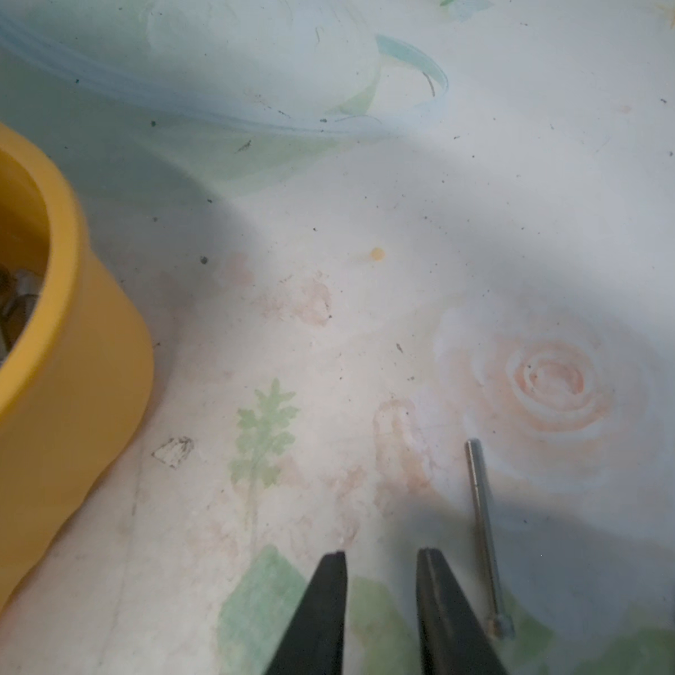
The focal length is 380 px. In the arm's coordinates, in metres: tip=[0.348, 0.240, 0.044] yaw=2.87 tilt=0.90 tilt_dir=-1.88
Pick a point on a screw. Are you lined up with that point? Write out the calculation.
Screw: pixel (499, 624)
Spot straight below the gripper: (368, 558)
Gap right in the picture ≈ 0.041 m
Gap up in the picture ≈ -0.017 m
Picture right, in the arm's axes = (cos(yaw), sin(yaw)) = (cos(2.87), sin(2.87)) = (-0.963, 0.268)
Picture up, in the arm's axes = (-sin(yaw), cos(yaw)) = (-0.268, -0.963)
Move = gap right × picture right + gap up × picture up = 0.041 × (-0.963, 0.268) + (-0.017) × (-0.268, -0.963) = (-0.035, 0.027) m
New position = tip + move = (0.348, 0.240) + (-0.035, 0.027) = (0.313, 0.267) m
Distance to move = √((-0.035)² + 0.027²) = 0.044 m
Lined up (within 0.02 m)? 0.044 ≥ 0.02, so no
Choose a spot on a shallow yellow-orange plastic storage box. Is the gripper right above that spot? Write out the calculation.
Shallow yellow-orange plastic storage box: pixel (16, 479)
Spot straight below the gripper: (368, 558)
Gap right in the picture ≈ -0.081 m
Gap up in the picture ≈ 0.016 m
Picture right, in the arm's axes = (cos(yaw), sin(yaw)) = (cos(2.87), sin(2.87)) = (-0.963, 0.268)
Picture up, in the arm's axes = (-sin(yaw), cos(yaw)) = (-0.268, -0.963)
Move = gap right × picture right + gap up × picture up = -0.081 × (-0.963, 0.268) + 0.016 × (-0.268, -0.963) = (0.074, -0.037) m
New position = tip + move = (0.348, 0.240) + (0.074, -0.037) = (0.422, 0.203) m
Distance to move = √(0.074² + (-0.037)²) = 0.083 m
Lined up (within 0.02 m)? 0.083 ≥ 0.02, so no
